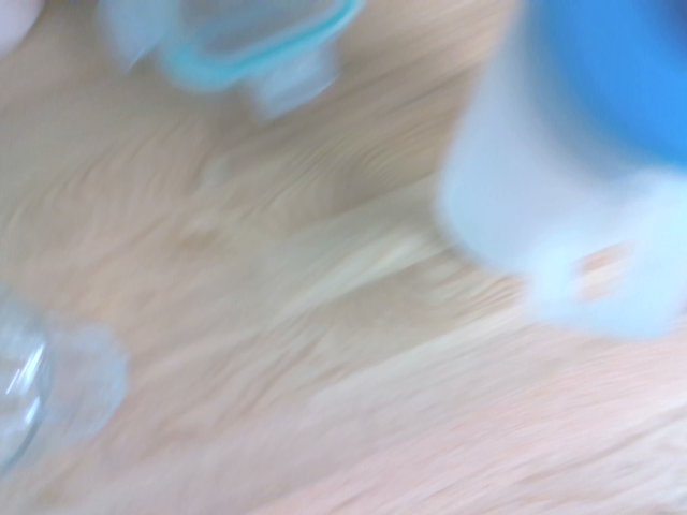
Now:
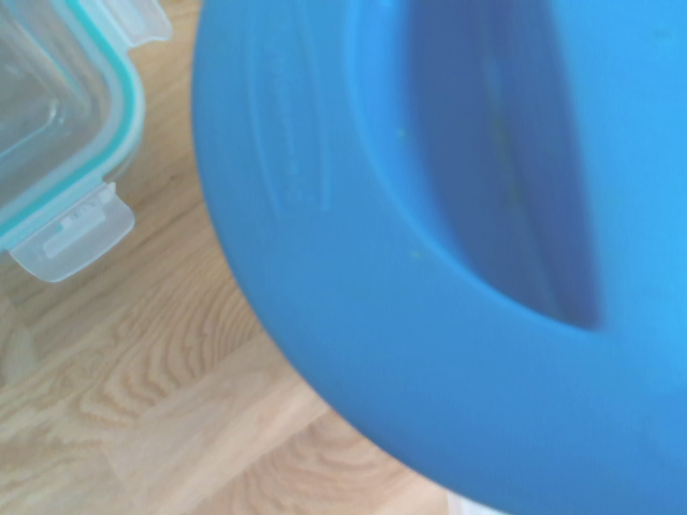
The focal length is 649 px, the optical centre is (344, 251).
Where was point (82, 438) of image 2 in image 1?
[250, 236]
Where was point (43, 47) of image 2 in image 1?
out of view
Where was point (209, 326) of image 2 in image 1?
[356, 177]
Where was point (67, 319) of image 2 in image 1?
[253, 149]
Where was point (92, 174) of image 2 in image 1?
[318, 35]
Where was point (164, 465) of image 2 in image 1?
[307, 267]
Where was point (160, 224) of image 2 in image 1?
[333, 95]
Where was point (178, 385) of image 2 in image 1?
[326, 214]
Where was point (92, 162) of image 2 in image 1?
[320, 26]
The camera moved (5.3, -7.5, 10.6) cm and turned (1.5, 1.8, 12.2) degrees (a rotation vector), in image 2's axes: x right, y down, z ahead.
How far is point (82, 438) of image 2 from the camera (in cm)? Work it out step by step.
Match in image 1: (250, 236)
Lens distortion: small
Corrected for the turn = (250, 236) rotated by (-1.5, -1.8, -12.2) degrees = (230, 275)
Disparity in y = 275 - 438 = -163 px
Pixels from centre = 275 - 251 = 24 px
Depth = (focal length × move down - pixels from centre × move ahead) / disparity = (649 × (-7.5) - 24 × 10.6) / (-163) = (-4867.5 - 254.4) / (-163) = -5121.9 / (-163) = 31.4 cm
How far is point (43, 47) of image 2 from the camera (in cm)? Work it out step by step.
Match in image 1: out of view, so can't triangulate
Depth by eye ≈ 29.4 cm
